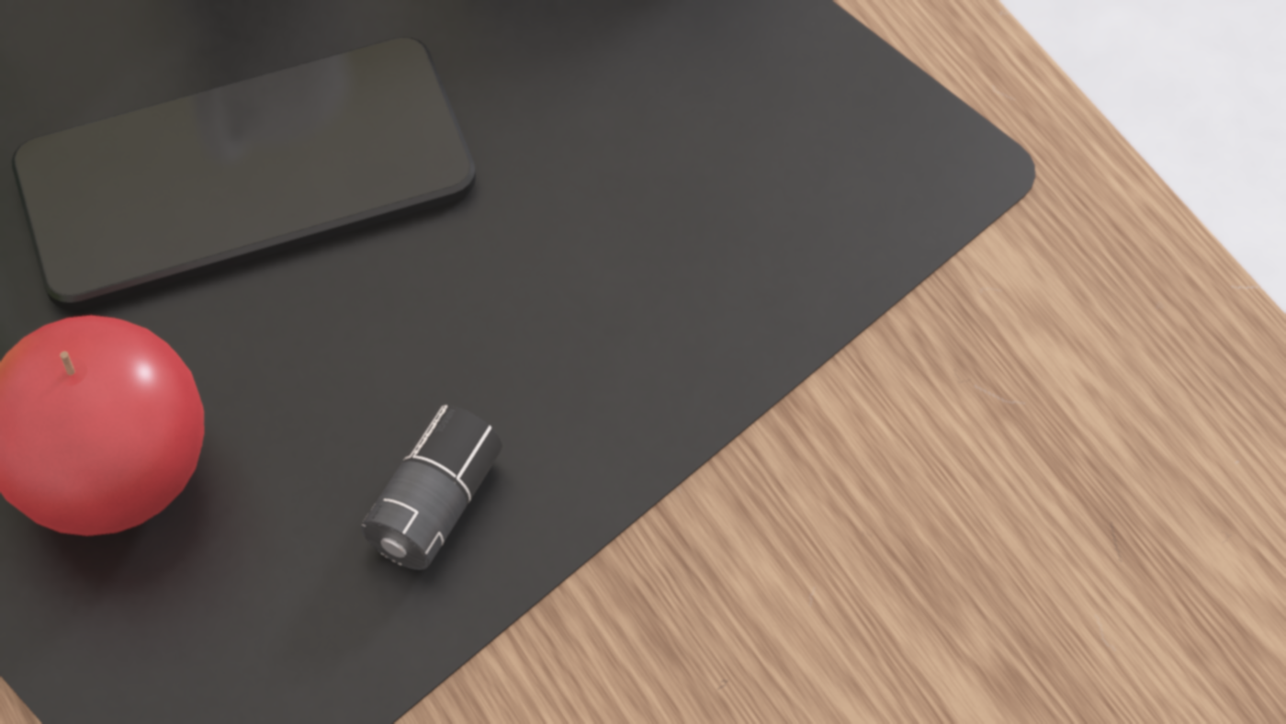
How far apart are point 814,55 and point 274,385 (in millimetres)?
243

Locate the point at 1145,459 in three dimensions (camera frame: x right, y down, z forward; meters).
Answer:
(0.172, 0.033, 0.822)

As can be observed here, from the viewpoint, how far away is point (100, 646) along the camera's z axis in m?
0.787

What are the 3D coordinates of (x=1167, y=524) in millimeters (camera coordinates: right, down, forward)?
(177, 55, 809)

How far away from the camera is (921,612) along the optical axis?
792 mm

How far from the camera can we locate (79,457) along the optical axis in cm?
75.9

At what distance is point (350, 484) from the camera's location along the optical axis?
32.23 inches

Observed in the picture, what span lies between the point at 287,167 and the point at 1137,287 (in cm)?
31.1

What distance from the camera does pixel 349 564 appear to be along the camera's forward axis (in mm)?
802

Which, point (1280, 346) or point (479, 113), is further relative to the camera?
point (479, 113)

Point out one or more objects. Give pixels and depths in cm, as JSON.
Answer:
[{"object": "battery", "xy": [432, 487], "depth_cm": 78.9}]

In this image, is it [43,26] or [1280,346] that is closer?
[1280,346]

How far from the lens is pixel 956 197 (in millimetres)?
881

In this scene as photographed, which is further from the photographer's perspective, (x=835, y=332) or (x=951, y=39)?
(x=951, y=39)

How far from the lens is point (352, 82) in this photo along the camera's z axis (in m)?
0.901

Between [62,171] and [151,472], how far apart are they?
0.162 m

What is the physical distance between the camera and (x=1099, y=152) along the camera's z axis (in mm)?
893

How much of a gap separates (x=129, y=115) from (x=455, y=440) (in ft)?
0.654
